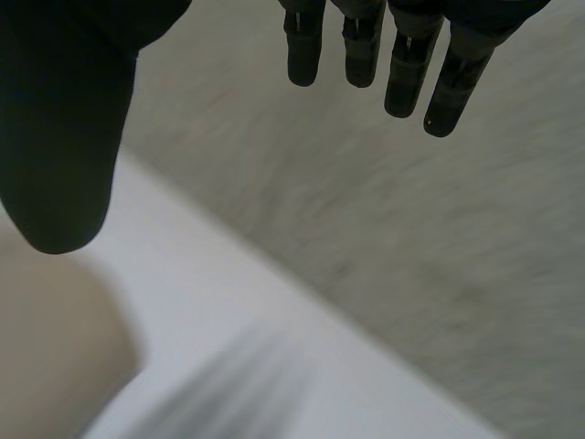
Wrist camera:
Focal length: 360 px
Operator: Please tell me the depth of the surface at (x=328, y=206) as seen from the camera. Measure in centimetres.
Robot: 63.1
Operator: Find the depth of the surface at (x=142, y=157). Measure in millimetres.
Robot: 759
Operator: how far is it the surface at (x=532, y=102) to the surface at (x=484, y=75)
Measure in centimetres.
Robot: 7.7
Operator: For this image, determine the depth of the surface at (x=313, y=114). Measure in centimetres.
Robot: 62.6
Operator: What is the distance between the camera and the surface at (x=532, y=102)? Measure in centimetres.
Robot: 51.3
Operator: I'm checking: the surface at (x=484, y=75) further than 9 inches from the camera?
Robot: yes
